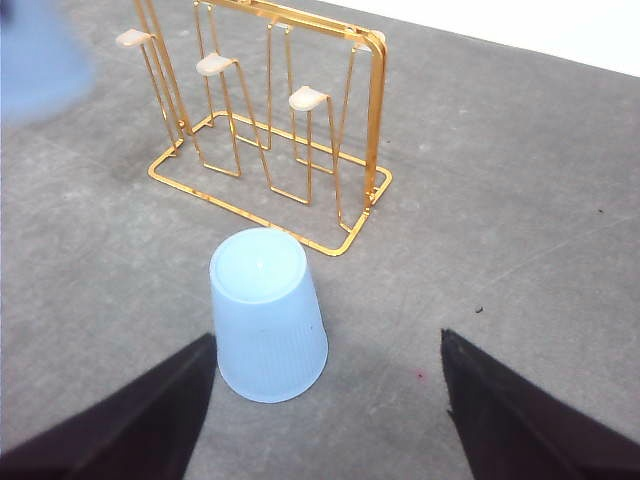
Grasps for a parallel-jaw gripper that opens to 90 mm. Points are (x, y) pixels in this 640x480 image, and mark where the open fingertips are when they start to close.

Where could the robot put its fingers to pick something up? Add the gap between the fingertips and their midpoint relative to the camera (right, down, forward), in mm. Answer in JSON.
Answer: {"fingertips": [[203, 77], [257, 105]], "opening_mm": 63, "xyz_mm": [-80, -120, 368]}

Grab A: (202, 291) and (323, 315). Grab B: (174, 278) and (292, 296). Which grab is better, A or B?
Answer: A

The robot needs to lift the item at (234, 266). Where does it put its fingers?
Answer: [[198, 316], [329, 292]]

